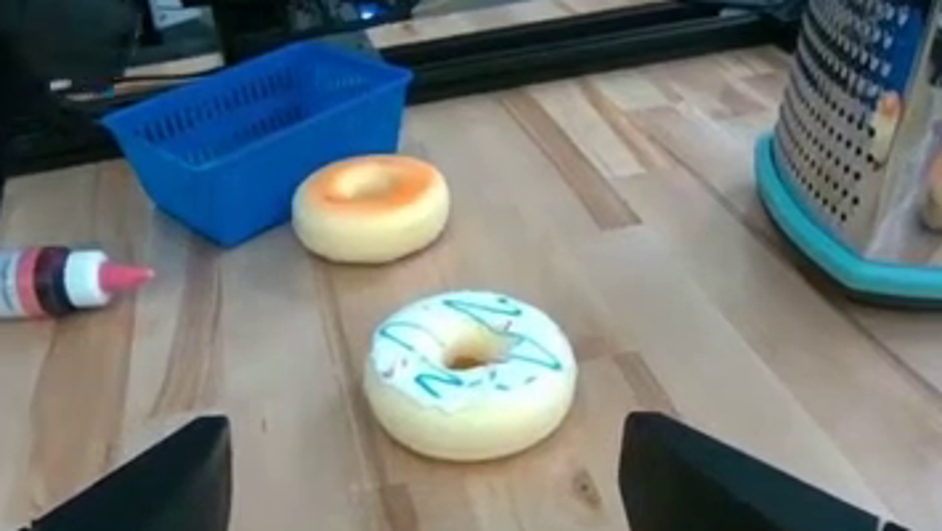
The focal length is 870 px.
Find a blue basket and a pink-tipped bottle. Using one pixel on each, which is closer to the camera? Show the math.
Blue basket: at (335, 112), depth: about 47.2 cm
Pink-tipped bottle: at (35, 282), depth: about 42.2 cm
Depths: 42.2 < 47.2
Answer: pink-tipped bottle
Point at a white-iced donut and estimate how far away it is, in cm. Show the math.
Location: (471, 357)
Opposite edges: (364, 377), (577, 377)
Apparent size = 577 - 364 = 213 px
Actual size: about 7.9 cm
Depth = focal length * actual size / apparent size = 870 * 7.9 / 213 = 32.3 cm
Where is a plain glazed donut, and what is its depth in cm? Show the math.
Location: (372, 203)
Opposite edges: (293, 209), (447, 209)
Apparent size = 447 - 293 = 154 px
Actual size: about 7.9 cm
Depth = focal length * actual size / apparent size = 870 * 7.9 / 154 = 44.6 cm
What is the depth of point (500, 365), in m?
0.32
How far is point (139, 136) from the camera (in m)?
0.51
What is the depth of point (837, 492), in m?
0.29
